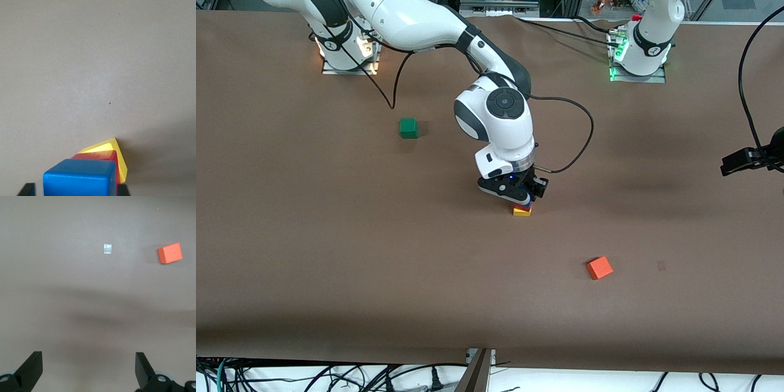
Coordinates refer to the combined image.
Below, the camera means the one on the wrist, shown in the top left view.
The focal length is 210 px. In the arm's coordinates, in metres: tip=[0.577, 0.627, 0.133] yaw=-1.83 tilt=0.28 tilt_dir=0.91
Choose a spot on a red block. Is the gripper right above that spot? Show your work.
Red block: pixel (100, 157)
Spot straight below the gripper: (77, 194)
Error right in the picture ≈ 0.007 m
Error up in the picture ≈ 0.020 m
Picture right, in the arm's axes = (cos(yaw), sin(yaw)) = (cos(-1.83), sin(-1.83)) = (-0.256, -0.967)
Picture up, in the arm's axes = (-sin(yaw), cos(yaw)) = (0.967, -0.256)
Move = error right × picture right + error up × picture up = 0.007 × (-0.256, -0.967) + 0.020 × (0.967, -0.256) = (0.018, -0.012) m
New position = tip + move = (0.577, 0.627) + (0.018, -0.012) = (0.595, 0.615) m
Distance to move = √(0.018² + (-0.012)²) = 0.022 m
Lined up (within 0.02 m)? 0.022 ≥ 0.02, so no
